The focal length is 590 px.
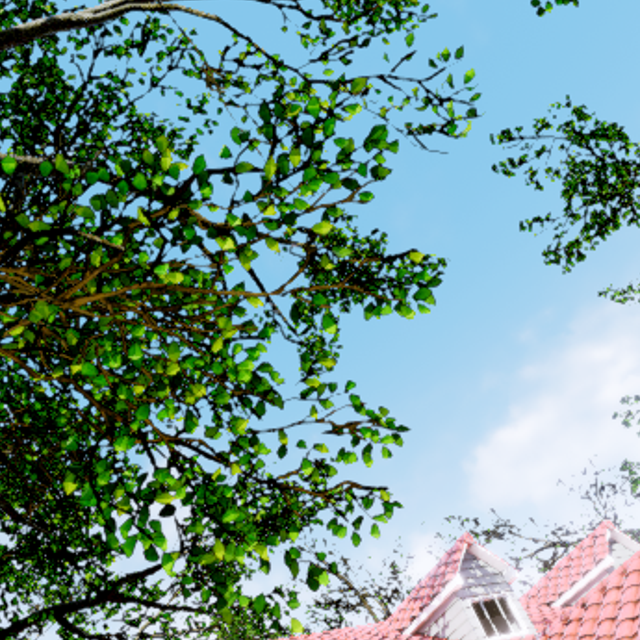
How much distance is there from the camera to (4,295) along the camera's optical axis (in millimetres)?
10755

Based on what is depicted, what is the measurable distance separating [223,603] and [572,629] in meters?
8.58

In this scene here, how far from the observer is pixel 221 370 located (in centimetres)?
411

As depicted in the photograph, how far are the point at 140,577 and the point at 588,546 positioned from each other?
571 inches

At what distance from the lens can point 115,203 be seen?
169 inches

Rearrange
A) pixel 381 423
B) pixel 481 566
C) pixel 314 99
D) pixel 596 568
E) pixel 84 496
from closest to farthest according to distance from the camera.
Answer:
pixel 84 496
pixel 314 99
pixel 381 423
pixel 481 566
pixel 596 568

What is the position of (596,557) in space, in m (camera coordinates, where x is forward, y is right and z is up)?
(18.14, 8.49, -7.34)

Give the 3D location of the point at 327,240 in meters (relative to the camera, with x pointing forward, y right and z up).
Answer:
(13.40, 0.15, 1.77)

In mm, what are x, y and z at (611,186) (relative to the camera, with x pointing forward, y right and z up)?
(17235, 8332, 3802)

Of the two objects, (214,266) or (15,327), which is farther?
(214,266)

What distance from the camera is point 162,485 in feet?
14.4

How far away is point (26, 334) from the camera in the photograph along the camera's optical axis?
5155mm

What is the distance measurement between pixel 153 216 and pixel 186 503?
2.28 metres

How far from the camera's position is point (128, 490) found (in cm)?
416

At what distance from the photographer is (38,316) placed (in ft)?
12.9

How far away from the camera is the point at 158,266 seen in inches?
183

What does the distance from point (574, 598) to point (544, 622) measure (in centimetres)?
323

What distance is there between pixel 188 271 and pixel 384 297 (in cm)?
159

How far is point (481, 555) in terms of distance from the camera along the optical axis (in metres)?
16.2

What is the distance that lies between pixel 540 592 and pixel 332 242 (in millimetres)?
14899

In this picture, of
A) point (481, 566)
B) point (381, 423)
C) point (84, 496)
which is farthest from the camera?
point (481, 566)

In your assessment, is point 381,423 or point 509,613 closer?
point 381,423

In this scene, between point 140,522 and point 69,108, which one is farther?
point 69,108
